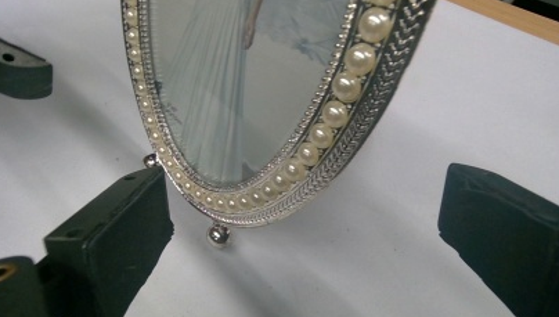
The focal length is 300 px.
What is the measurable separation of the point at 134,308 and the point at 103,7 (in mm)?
251

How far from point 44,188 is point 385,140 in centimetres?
19.5

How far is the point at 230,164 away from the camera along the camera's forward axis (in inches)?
4.80

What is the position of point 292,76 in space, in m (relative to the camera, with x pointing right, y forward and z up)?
(0.004, 0.092, 0.025)

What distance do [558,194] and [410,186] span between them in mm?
89

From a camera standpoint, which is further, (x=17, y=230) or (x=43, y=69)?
(x=17, y=230)

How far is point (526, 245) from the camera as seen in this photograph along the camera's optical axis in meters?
0.065

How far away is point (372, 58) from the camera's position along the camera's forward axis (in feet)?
0.235

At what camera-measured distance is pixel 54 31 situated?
23.4cm

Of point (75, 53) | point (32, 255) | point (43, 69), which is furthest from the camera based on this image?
point (75, 53)

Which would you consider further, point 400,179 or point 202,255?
point 400,179

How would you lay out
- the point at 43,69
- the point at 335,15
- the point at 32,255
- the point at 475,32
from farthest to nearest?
the point at 475,32 → the point at 32,255 → the point at 43,69 → the point at 335,15

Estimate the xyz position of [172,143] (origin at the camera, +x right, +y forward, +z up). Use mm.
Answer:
(-51, 142, 7)

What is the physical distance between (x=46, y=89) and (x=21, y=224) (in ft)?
0.252

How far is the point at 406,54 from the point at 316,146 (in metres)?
0.034

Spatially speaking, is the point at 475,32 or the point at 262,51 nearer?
the point at 262,51

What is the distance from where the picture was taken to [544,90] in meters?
0.231

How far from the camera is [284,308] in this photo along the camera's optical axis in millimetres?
131

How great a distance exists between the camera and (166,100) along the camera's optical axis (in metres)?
0.138

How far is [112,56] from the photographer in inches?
8.72

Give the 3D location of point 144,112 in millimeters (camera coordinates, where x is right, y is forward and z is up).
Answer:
(-65, 145, 22)

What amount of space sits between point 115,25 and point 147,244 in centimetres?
23.5

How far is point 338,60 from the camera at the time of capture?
0.077 metres
